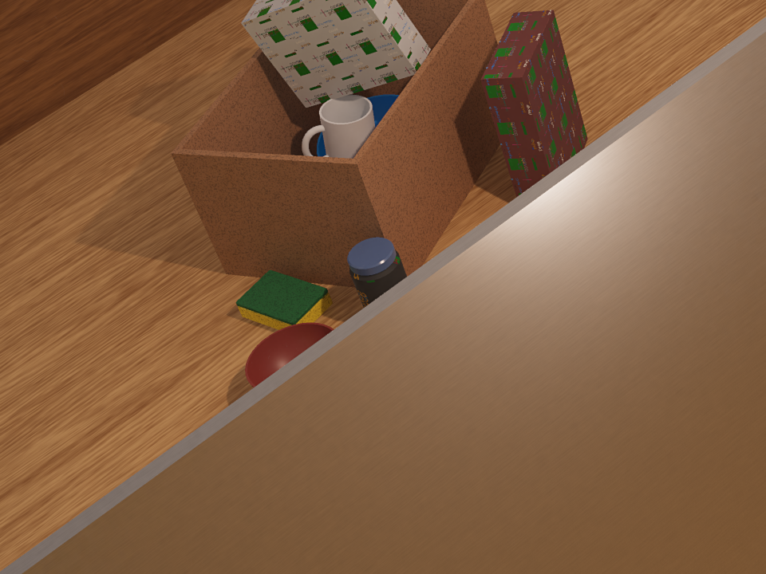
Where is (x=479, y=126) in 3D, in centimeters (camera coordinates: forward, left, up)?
(239.0, -13.8, 23.1)

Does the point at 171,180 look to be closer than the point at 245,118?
No

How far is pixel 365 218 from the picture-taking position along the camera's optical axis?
218.1 centimetres

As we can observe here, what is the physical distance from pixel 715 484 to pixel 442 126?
62.5 centimetres

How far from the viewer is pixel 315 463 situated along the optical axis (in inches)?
63.95

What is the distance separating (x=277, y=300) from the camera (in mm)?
2272

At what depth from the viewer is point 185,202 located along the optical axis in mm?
2582

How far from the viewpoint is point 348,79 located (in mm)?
2353

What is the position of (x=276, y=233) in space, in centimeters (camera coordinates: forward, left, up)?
(228.7, 14.6, 7.4)

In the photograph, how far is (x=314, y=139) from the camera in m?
2.550

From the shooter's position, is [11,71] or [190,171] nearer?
[190,171]

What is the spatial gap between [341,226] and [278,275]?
150 mm

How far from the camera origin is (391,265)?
84.91 inches

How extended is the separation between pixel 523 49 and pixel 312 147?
460 millimetres

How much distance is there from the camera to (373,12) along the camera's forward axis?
7.355 feet

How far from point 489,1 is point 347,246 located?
28.48 inches

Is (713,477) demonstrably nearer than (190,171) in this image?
Yes
